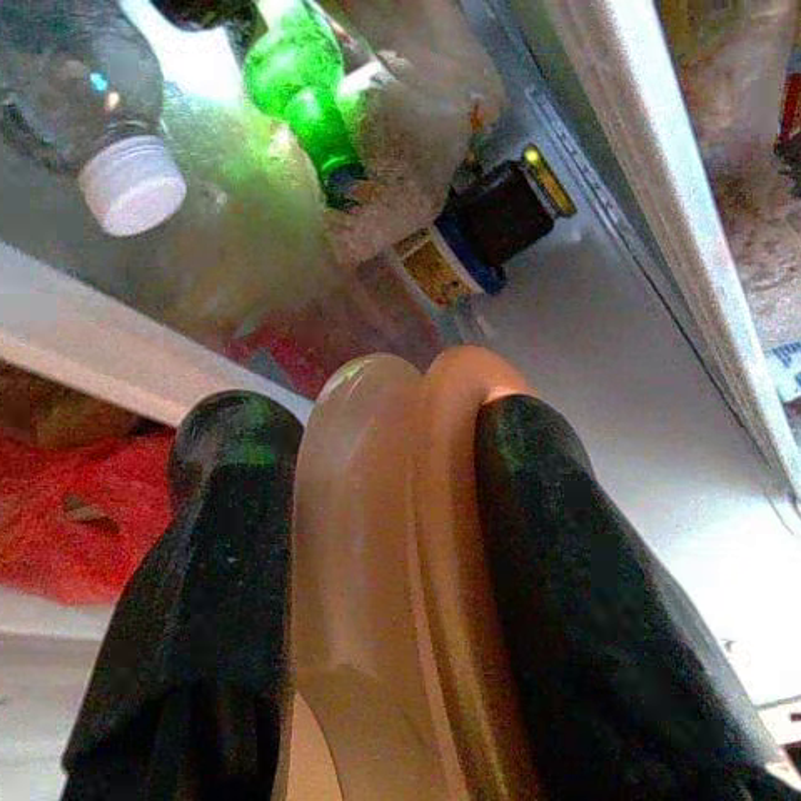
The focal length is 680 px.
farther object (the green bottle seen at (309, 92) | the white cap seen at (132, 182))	the green bottle
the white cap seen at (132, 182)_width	29 millimeters
